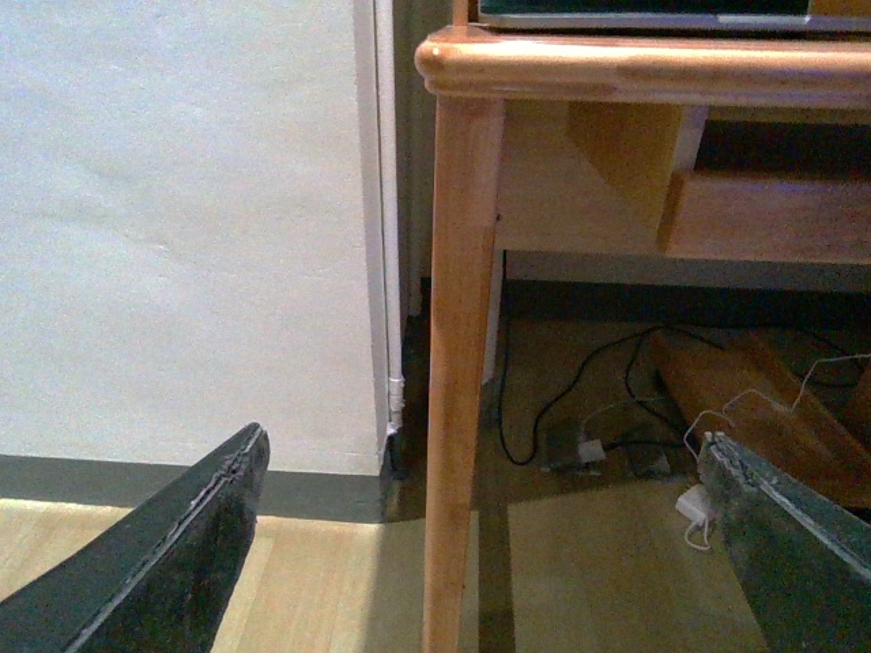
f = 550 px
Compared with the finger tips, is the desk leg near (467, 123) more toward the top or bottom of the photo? The desk leg near (467, 123) is closer to the top edge than the finger tips.
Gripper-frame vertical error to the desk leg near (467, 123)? The gripper should go 2.1 centimetres up.
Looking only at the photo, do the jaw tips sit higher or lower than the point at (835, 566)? The jaw tips are higher in the photo.
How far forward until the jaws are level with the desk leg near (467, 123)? That'd be 23.7 centimetres.
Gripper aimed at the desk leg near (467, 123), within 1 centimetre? nope
